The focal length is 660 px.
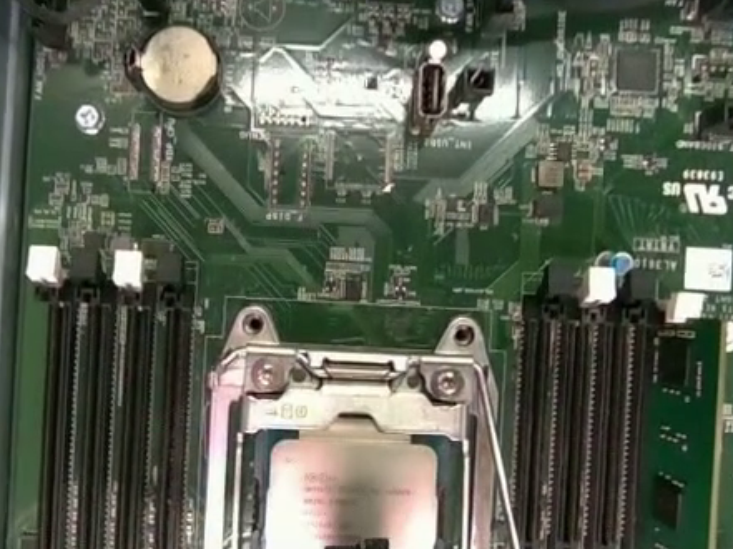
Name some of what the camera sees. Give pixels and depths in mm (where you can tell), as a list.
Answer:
- thin wire lever (509, 506)
- cpu (344, 488): 165 mm

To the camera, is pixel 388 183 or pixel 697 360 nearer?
pixel 697 360

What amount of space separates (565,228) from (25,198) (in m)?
0.14

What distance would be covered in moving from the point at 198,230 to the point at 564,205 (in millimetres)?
98

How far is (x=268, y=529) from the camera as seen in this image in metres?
0.16

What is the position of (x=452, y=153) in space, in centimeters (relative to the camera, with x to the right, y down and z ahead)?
(2.3, -3.2, 18.1)

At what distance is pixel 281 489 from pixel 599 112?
13.1cm

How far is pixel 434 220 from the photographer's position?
0.587 feet

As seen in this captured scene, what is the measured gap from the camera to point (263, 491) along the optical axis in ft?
0.54

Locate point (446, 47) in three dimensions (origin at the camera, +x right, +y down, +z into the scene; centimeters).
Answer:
(2.1, -6.1, 18.2)

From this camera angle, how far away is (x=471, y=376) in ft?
0.57

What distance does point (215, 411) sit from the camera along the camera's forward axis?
0.553 ft

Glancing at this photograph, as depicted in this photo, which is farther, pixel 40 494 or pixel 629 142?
pixel 629 142

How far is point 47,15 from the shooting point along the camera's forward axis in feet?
0.51

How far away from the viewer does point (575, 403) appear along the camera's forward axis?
17.6 centimetres

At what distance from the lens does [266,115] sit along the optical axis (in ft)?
0.58

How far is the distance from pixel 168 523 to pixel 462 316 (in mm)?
95
